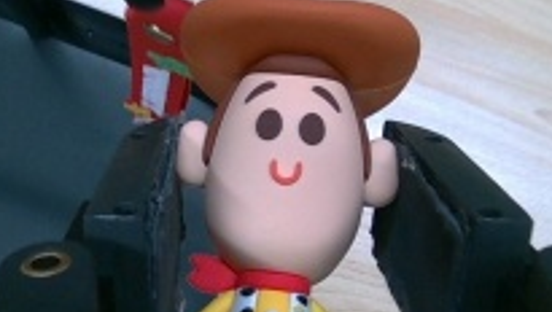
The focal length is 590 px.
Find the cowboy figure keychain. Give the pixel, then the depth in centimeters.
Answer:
(276, 229), 8.8 centimeters

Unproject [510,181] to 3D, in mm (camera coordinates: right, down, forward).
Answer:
(114, 12, 296)

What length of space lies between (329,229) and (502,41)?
0.257 m

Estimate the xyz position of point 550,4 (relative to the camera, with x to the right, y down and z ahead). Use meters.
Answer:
(0.145, -0.081, 0.320)

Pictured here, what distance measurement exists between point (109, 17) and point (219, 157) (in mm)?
195

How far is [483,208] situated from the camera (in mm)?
79

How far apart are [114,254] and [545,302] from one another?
53 mm

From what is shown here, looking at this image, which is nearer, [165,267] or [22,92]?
[165,267]

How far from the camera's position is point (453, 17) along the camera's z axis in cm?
31.4

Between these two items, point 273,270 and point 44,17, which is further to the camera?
point 44,17

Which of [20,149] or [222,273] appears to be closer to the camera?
[222,273]

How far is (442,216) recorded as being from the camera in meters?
0.084

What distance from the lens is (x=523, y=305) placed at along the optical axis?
0.253 ft

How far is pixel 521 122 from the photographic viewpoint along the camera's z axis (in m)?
0.304

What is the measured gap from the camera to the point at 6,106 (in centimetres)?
27.9

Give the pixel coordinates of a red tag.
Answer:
(154,68)

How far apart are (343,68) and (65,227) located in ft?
0.664

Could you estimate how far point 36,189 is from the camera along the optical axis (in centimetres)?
27.1

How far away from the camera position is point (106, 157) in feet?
0.912
